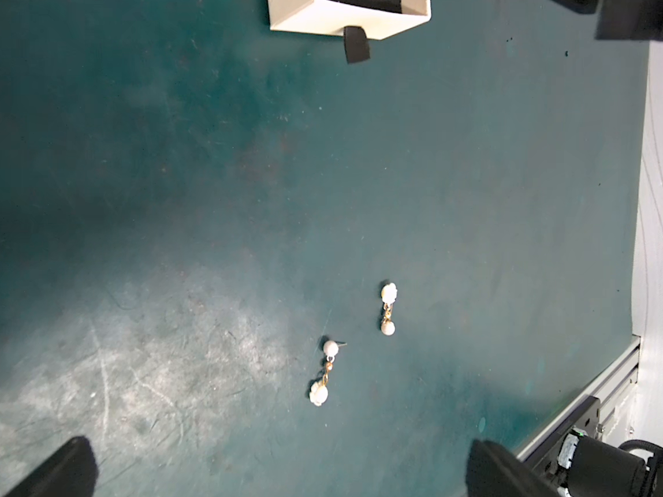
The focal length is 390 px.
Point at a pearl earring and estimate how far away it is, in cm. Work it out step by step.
Location: (390, 288)
Edges: (388, 335), (389, 283)
Size in the image = √((389 - 388)² + (335 - 283)²) = 52 px
Actual size ≈ 3.0 cm
Distance = focal length · actual size / size in the image = 390 · 3.0 / 52 = 22.5 cm
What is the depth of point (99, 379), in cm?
14.3
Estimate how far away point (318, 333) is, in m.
0.205
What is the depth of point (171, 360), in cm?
15.8
